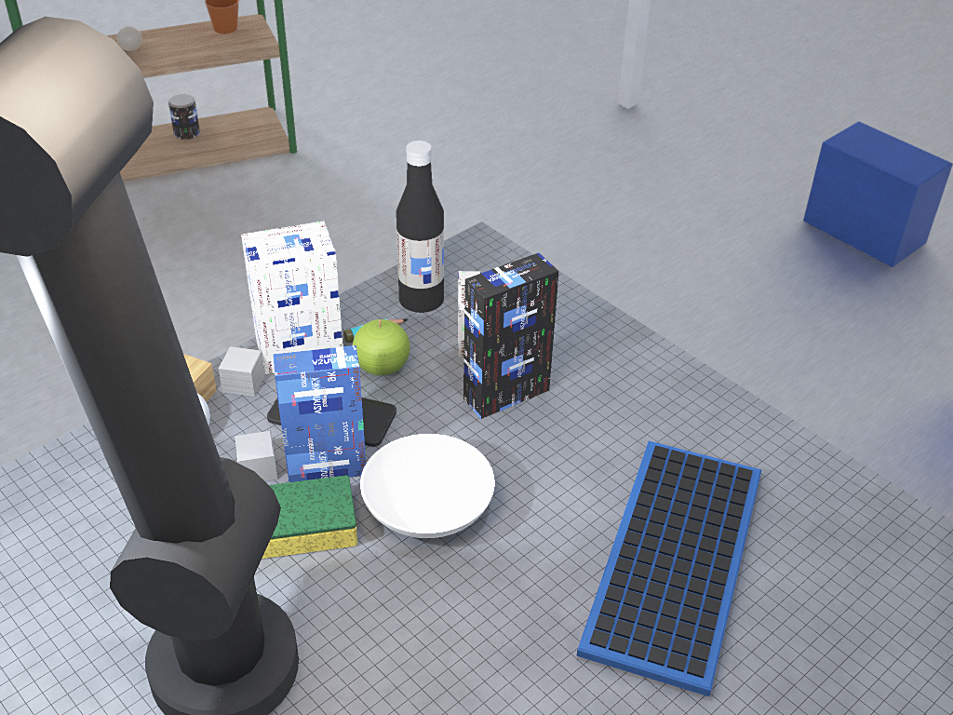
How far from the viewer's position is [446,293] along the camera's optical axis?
153.7 centimetres

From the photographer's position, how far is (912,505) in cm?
126.8

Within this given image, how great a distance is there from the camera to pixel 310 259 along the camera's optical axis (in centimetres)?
132.0

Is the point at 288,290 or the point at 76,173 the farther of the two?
the point at 288,290

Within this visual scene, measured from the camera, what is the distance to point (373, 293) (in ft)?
5.04

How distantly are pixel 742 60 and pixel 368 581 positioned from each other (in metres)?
3.01

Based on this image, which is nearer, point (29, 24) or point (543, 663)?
point (29, 24)

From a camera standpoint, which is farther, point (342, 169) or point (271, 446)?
point (342, 169)

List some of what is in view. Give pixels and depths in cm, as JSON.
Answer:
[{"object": "cube", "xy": [257, 453], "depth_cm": 125.5}]

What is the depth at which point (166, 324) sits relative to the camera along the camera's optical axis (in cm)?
82.0

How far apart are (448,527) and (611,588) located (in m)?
0.19

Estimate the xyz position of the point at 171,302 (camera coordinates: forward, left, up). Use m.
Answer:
(2.759, 0.732, 0.133)

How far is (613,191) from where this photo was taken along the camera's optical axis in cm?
315.7

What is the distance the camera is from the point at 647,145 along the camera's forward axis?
334.1 cm

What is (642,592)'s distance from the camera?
1.15 metres

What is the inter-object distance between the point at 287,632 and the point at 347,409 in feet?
0.81

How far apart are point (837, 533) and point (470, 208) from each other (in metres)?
1.98

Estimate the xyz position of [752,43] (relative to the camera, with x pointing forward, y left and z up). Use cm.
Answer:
(385.0, -92.5, 105.3)
